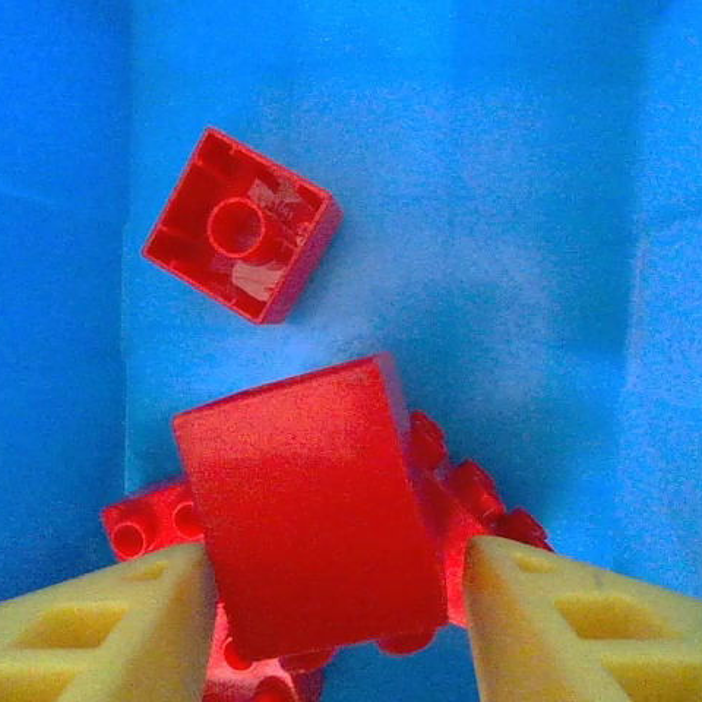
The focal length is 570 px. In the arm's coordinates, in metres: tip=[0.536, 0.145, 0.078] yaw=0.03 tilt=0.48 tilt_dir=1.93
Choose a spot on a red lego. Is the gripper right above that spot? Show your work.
Red lego: at (246, 227)
Where the gripper would land: (340, 567)
Gap right in the picture ≈ -0.025 m
Gap up in the picture ≈ 0.065 m
Picture right, in the arm's axes = (cos(yaw), sin(yaw)) = (cos(0.03), sin(0.03)) = (1.000, 0.030)
Picture up, in the arm's axes = (-sin(yaw), cos(yaw)) = (-0.030, 1.000)
Move = gap right × picture right + gap up × picture up = -0.025 × (1.000, 0.030) + 0.065 × (-0.030, 1.000) = (-0.027, 0.064) m
Goal = tip + move = (0.536, 0.145) + (-0.027, 0.064) = (0.509, 0.209) m
Distance to move = √((-0.027)² + 0.064²) = 0.069 m
Lined up (within 0.02 m)? 0.069 ≥ 0.02, so no
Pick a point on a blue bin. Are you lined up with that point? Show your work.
Blue bin: at (563, 179)
Where the gripper would land: (340, 567)
Gap right in the picture ≈ 0.047 m
Gap up in the picture ≈ 0.076 m
Picture right, in the arm's axes = (cos(yaw), sin(yaw)) = (cos(0.03), sin(0.03)) = (1.000, 0.030)
Picture up, in the arm's axes = (-sin(yaw), cos(yaw)) = (-0.030, 1.000)
Move = gap right × picture right + gap up × picture up = 0.047 × (1.000, 0.030) + 0.076 × (-0.030, 1.000) = (0.045, 0.077) m
Goal = tip + move = (0.536, 0.145) + (0.045, 0.077) = (0.581, 0.222) m
Distance to move = √(0.045² + 0.077²) = 0.089 m
Lined up (within 0.02 m)? 0.089 ≥ 0.02, so no
